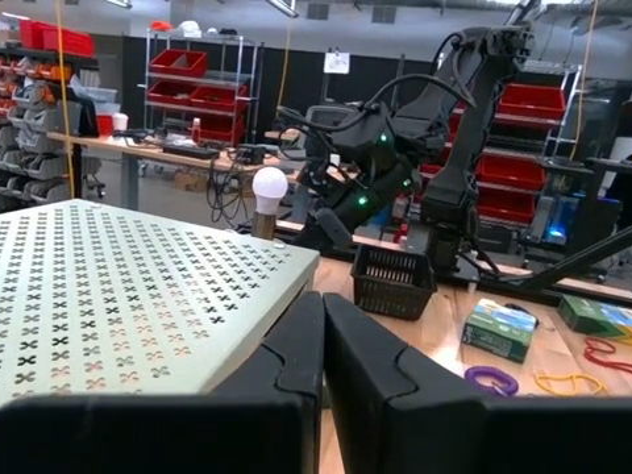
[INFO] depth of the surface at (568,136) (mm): 3879
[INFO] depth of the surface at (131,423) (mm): 33
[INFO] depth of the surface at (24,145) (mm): 2470
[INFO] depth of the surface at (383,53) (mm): 4540
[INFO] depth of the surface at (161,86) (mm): 4805
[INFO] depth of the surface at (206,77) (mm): 4753
